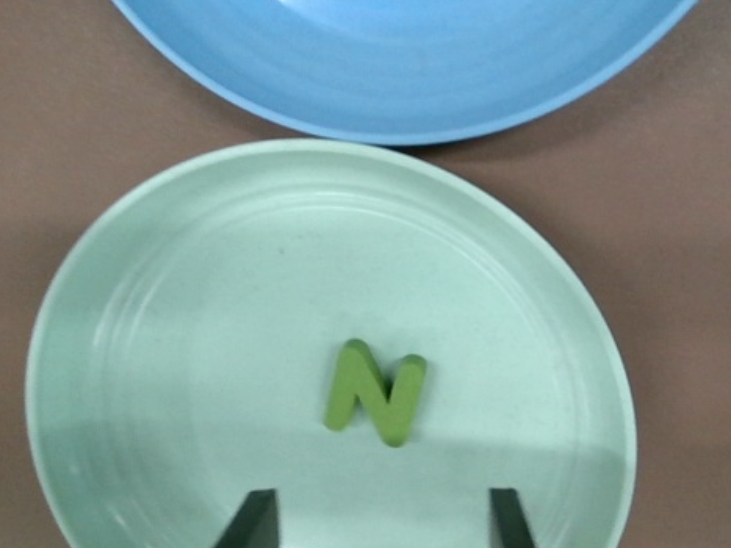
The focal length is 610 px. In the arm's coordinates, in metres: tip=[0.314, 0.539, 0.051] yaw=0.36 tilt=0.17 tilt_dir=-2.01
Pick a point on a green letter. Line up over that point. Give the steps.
Green letter: at (359, 381)
Going straight down, the gripper lands at: (403, 446)
Gap right in the image ~ -0.014 m
Gap up in the image ~ 0.023 m
Image right, in the arm's axes = (cos(yaw), sin(yaw)) = (cos(0.36), sin(0.36)) = (0.936, 0.352)
Image up, in the arm's axes = (-sin(yaw), cos(yaw)) = (-0.352, 0.936)
Move = gap right * image right + gap up * image up = -0.014 * (0.936, 0.352) + 0.023 * (-0.352, 0.936) = (-0.021, 0.017) m
New position = tip + move = (0.314, 0.539) + (-0.021, 0.017) = (0.293, 0.556) m
Distance to move = sqrt((-0.021)**2 + 0.017**2) = 0.027 m
Lined up to begin with (within 0.02 m)? 0.027 >= 0.02, so no
